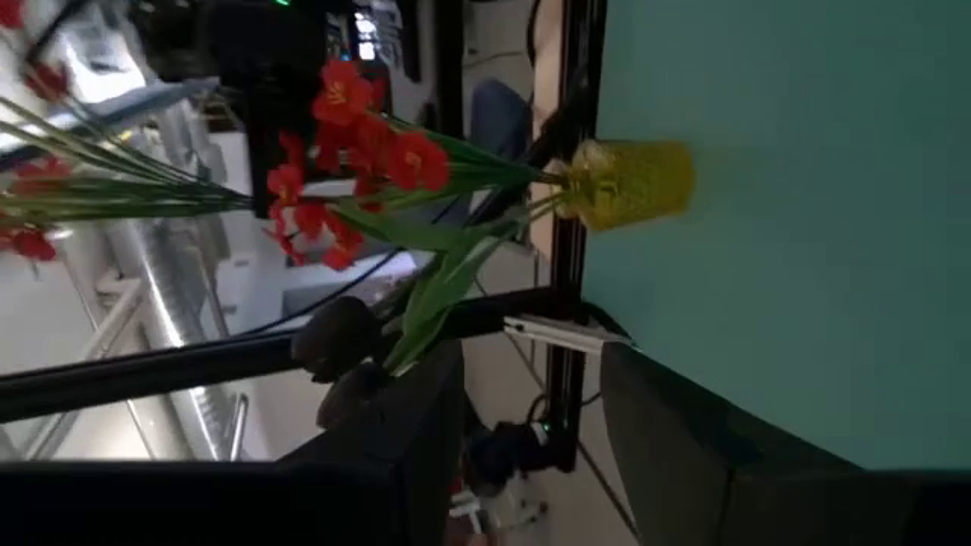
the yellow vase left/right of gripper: right
